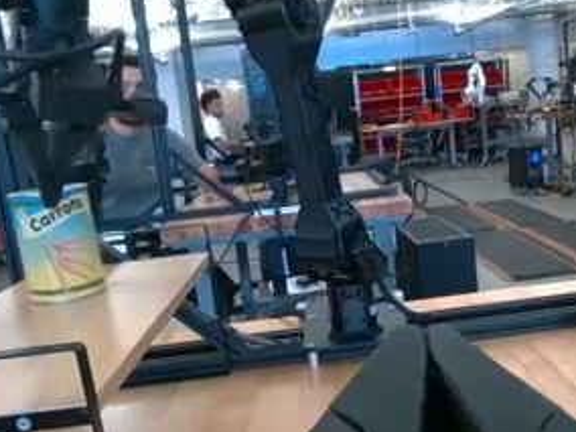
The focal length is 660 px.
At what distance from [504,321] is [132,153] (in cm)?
177.9

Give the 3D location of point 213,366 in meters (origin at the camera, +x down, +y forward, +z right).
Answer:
(0.178, 0.781, -0.085)

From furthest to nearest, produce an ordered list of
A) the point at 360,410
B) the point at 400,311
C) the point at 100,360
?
the point at 400,311 → the point at 100,360 → the point at 360,410

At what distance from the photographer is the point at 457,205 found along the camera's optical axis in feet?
18.110

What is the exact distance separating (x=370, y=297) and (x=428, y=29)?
16.275 ft

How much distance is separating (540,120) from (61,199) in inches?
216.60

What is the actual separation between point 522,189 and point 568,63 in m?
1.126

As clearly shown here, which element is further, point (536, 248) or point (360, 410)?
point (536, 248)

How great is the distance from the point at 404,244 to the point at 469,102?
3030mm

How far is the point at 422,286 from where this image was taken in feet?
8.767

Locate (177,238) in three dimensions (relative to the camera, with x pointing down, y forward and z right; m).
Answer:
(0.073, 2.130, -0.341)

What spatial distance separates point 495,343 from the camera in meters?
0.746

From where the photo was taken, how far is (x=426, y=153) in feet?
18.350

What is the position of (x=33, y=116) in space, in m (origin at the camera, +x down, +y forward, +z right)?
(-0.077, 0.547, -0.198)

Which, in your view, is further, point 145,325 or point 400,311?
point 400,311

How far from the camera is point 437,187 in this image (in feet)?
18.162

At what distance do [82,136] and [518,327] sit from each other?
525mm

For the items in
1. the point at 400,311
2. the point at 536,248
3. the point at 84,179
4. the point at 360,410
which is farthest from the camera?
the point at 536,248

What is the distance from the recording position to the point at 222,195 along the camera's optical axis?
2268 millimetres

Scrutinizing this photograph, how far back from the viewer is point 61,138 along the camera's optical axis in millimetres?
562

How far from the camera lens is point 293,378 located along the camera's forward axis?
73.6cm

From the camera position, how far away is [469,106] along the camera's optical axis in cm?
547.7

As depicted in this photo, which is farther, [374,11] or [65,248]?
[374,11]
